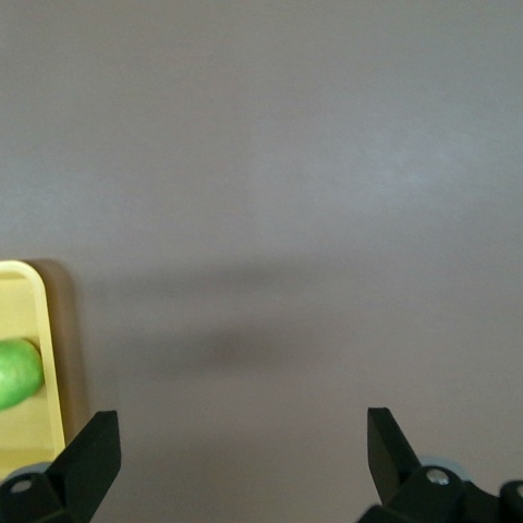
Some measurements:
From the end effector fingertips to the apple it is 15.6 inches.
